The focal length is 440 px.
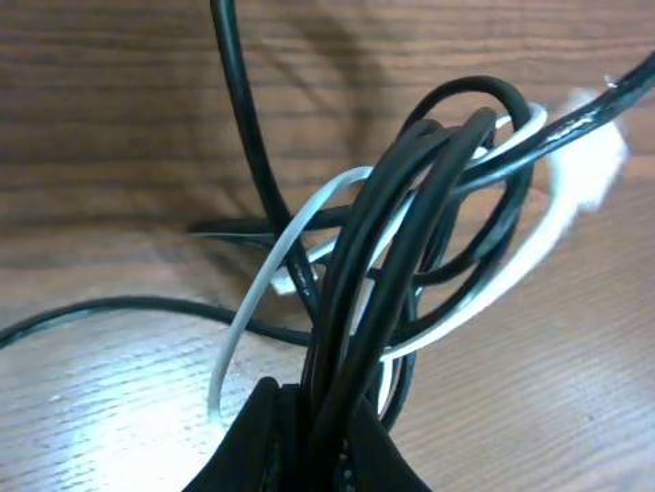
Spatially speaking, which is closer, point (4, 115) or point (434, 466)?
point (4, 115)

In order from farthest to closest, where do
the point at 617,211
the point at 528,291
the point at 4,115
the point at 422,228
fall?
the point at 617,211 > the point at 528,291 > the point at 4,115 > the point at 422,228

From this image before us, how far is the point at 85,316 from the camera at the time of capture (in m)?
0.150

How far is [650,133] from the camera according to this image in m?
0.282

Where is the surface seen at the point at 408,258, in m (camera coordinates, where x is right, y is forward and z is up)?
(0.013, 0.075, -0.002)

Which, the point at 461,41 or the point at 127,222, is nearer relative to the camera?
the point at 127,222

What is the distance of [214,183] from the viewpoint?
16.7cm

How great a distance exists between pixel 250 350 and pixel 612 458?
0.248 meters

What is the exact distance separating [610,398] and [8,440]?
311mm

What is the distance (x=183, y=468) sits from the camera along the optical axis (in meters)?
0.167

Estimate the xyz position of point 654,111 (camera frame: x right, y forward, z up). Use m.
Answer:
(0.203, 0.282, 0.084)

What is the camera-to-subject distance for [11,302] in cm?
14.0

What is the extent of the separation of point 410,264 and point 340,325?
0.68 inches

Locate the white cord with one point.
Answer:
(268,272)

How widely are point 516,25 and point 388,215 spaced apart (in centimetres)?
20.1

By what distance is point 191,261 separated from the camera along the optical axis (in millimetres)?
165

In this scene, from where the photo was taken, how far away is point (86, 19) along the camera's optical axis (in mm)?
146

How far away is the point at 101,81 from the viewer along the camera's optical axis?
14.9 centimetres
